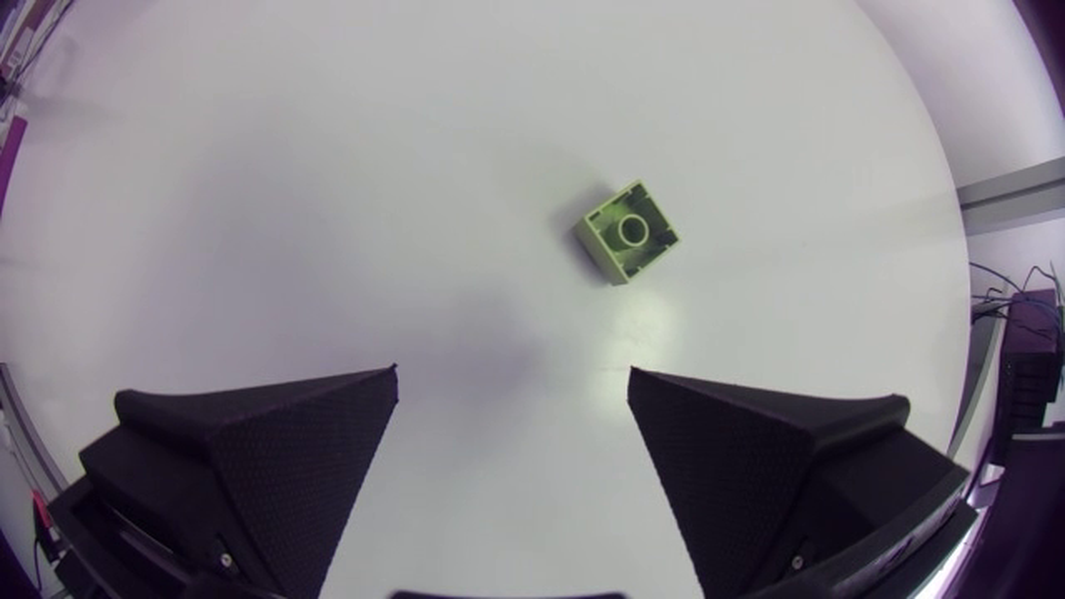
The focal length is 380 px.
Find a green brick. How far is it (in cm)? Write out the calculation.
Location: (626, 233)
Endpoints: (605, 203), (648, 265)
Size in the image = sqrt((648 - 605)^2 + (265 - 203)^2) = 75 px
Real size: about 3.3 cm
Depth = focal length * real size / size in the image = 380 * 3.3 / 75 = 16.7 cm
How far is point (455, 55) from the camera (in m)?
0.17
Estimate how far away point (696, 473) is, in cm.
6.7
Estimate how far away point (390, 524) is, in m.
0.15
